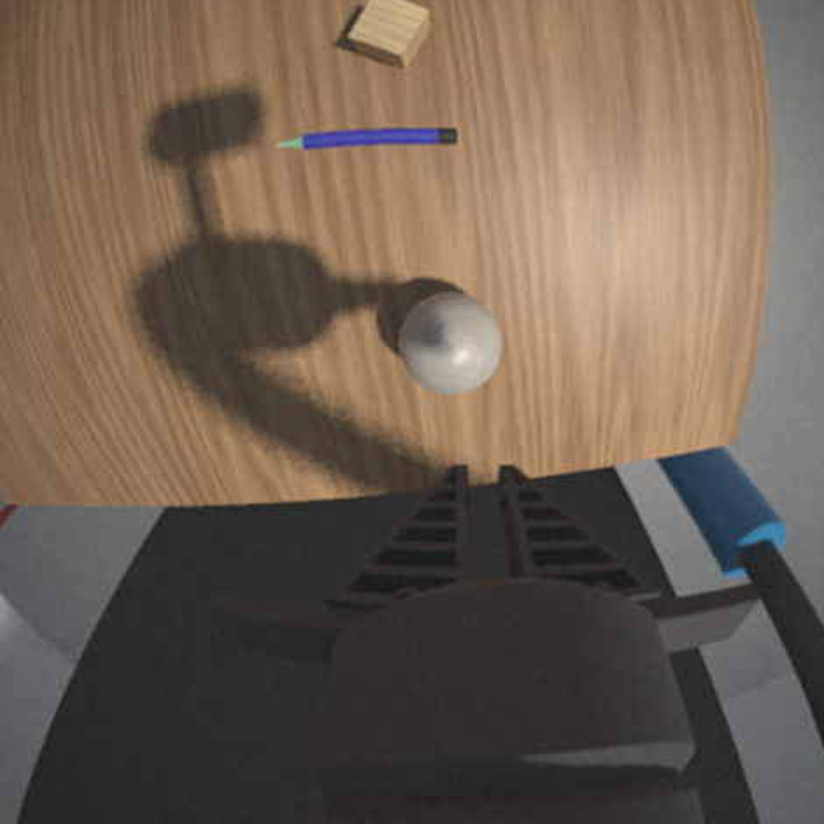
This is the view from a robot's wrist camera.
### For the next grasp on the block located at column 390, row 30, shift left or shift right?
Left

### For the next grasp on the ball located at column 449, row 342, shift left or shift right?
Left

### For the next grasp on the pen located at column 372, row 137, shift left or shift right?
Left

